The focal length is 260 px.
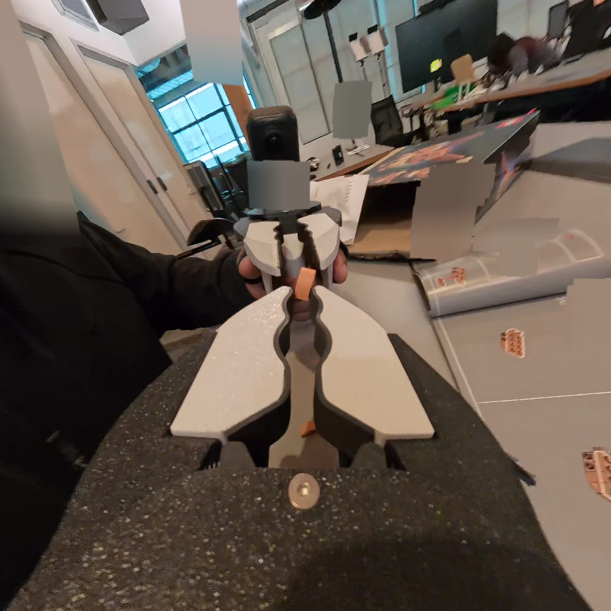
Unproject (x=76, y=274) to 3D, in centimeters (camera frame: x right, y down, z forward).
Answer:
(-24.7, -3.4, 28.2)

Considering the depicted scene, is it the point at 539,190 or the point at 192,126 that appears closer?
the point at 539,190

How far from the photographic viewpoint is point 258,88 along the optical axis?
16.344ft

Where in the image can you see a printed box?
(431,157)

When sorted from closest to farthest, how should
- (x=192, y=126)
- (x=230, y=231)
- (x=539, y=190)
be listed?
1. (x=539, y=190)
2. (x=230, y=231)
3. (x=192, y=126)

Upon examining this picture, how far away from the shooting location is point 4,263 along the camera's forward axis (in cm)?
22.8

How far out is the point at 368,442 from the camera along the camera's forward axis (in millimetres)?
64

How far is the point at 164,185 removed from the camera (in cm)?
321.1

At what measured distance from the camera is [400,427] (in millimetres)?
65

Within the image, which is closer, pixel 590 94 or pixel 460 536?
pixel 460 536

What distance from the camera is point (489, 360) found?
198 mm

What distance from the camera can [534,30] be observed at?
4672 millimetres

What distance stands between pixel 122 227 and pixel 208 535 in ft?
10.173

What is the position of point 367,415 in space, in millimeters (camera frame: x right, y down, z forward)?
(16, 28, 68)

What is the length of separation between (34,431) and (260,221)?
23.4cm

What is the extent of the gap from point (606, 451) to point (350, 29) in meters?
6.901

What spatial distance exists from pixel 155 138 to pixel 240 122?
4.789ft

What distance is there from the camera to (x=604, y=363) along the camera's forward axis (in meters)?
0.169
